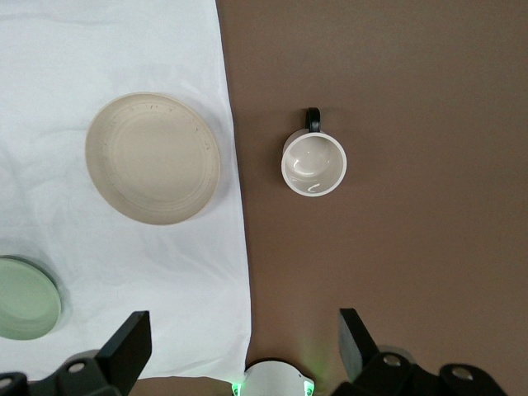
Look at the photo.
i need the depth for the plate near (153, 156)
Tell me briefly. It's 54.4 centimeters away.
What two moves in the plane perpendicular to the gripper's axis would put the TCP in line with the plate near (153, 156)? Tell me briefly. Shift 17.8 centimeters to the left and 8.8 centimeters up.
